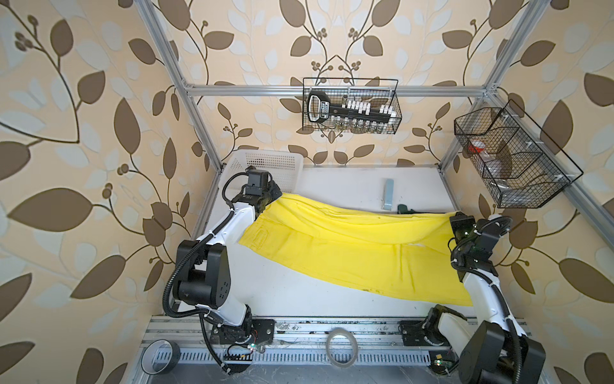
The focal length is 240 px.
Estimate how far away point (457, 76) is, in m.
0.908
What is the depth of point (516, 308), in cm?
82.1
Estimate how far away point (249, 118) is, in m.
1.049
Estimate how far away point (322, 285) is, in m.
0.856
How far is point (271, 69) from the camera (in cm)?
88.5
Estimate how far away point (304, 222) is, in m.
0.952
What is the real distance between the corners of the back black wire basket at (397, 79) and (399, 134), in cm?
20.9
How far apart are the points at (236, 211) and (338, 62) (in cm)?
65.5
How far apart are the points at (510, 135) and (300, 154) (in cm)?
81.0
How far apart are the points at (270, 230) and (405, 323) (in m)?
0.594
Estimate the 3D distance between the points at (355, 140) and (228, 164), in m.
0.615
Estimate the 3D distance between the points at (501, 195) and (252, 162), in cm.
101.0
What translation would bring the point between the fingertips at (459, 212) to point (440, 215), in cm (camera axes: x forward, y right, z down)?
3.1, -4.8, 1.2
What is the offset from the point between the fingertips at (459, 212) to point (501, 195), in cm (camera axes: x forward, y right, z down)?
-17.3, 1.2, -6.6
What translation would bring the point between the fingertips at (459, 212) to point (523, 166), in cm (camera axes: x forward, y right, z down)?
-7.9, 15.3, -15.3
